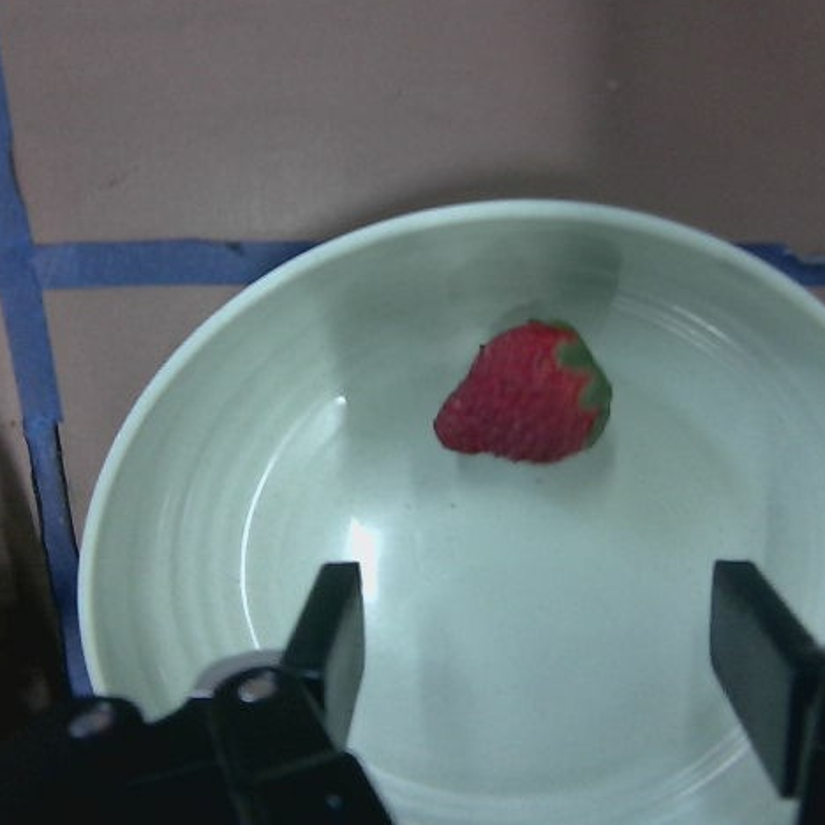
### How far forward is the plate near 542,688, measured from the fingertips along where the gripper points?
47 millimetres

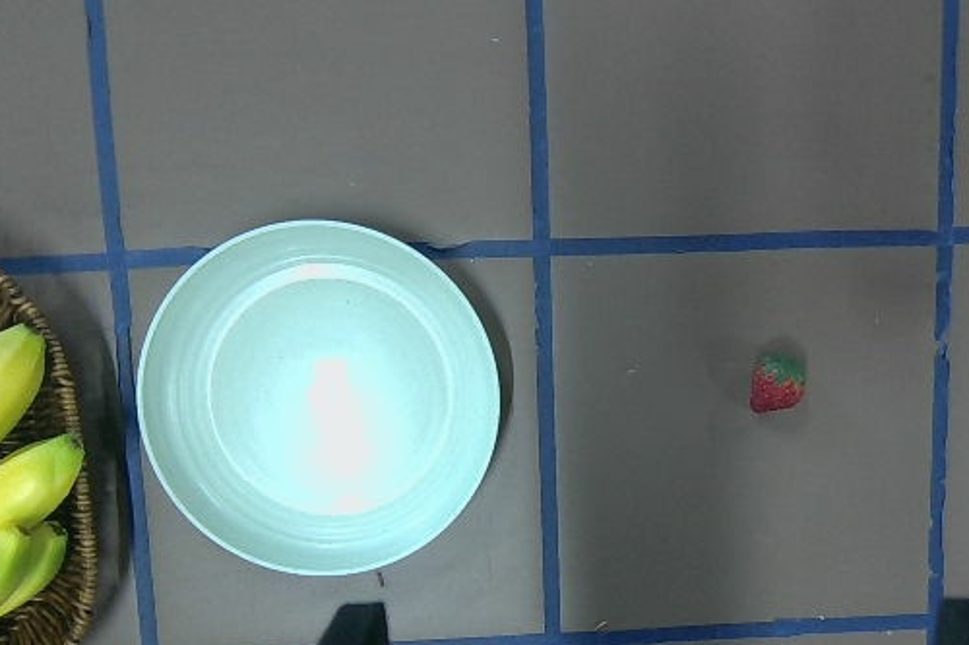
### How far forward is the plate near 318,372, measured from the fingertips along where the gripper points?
354 millimetres

